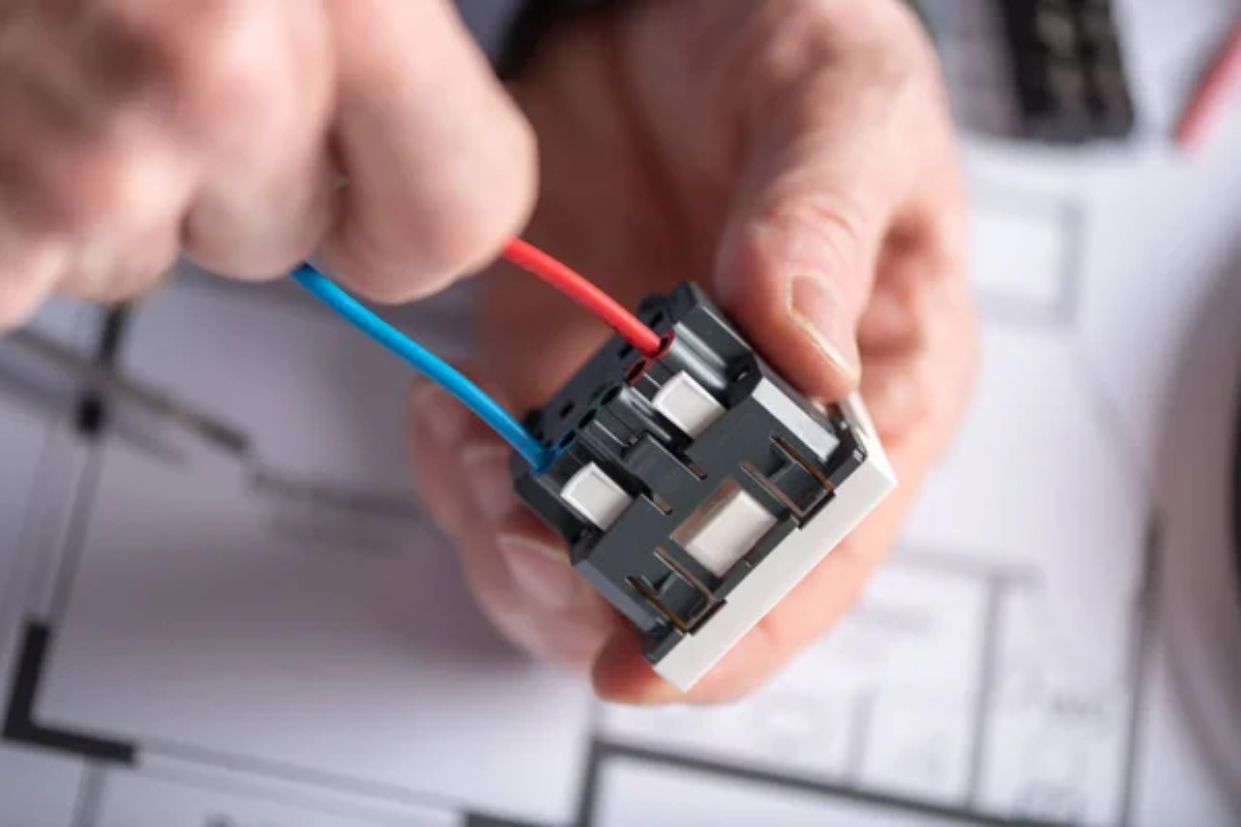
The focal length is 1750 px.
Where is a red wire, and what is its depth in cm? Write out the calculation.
Location: (584, 294)
Opposite edges: (509, 242), (660, 348)
Size in pixels = sqrt((660 - 509)^2 + (348 - 242)^2) = 184 px
Real size ≈ 2.5 cm
Distance = focal length * real size / size in pixels = 1750 * 2.5 / 184 = 23.8 cm
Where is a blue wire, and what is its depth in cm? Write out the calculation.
Location: (425, 364)
Opposite edges: (298, 267), (549, 460)
Size in pixels = sqrt((549 - 298)^2 + (460 - 267)^2) = 317 px
Real size ≈ 4.4 cm
Distance = focal length * real size / size in pixels = 1750 * 4.4 / 317 = 24.3 cm
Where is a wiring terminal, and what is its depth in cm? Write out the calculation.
Location: (695, 480)
Opposite edges: (613, 340), (770, 608)
Size in pixels = sqrt((770 - 613)^2 + (608 - 340)^2) = 311 px
Real size ≈ 4.3 cm
Distance = focal length * real size / size in pixels = 1750 * 4.3 / 311 = 24.2 cm
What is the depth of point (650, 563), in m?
0.246
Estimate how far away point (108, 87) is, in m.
0.185
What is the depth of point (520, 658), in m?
0.326
